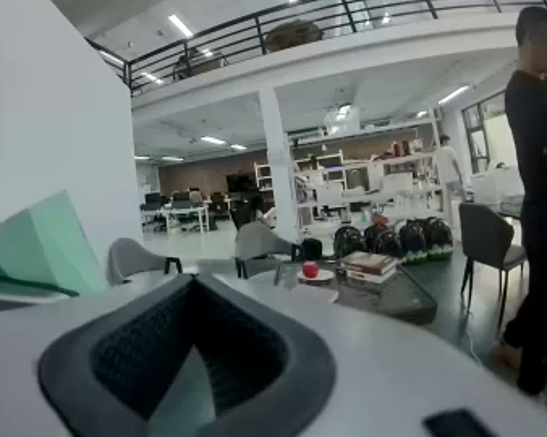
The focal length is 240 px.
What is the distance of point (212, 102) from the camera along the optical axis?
3.193m

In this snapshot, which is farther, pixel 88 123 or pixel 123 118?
pixel 123 118

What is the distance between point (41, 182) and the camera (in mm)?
827

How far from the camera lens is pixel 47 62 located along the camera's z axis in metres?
0.767

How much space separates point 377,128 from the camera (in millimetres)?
3031

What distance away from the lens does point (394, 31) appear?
256.6cm

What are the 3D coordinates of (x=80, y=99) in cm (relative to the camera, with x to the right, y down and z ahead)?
(-117.2, -71.2, 106.3)

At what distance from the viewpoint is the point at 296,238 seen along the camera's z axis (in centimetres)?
341.3

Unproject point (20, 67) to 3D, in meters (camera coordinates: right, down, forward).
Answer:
(-1.192, -0.697, 0.600)

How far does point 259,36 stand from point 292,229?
9.255 ft

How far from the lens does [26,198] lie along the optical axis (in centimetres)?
74.4

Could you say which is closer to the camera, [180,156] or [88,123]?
[88,123]

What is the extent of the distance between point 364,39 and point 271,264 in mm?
3153

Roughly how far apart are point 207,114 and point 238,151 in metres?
2.921

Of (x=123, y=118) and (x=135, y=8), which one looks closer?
(x=123, y=118)

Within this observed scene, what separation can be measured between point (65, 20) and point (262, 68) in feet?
8.261

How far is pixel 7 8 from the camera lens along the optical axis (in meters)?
0.425
